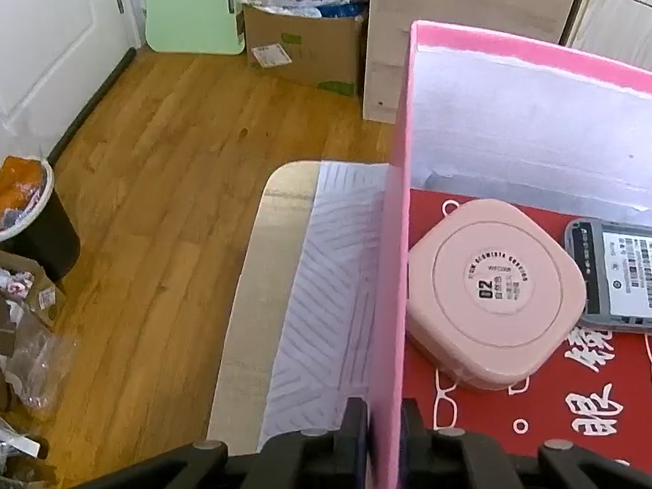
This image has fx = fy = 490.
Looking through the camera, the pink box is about 0.213 m away.
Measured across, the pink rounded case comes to 0.071 m.
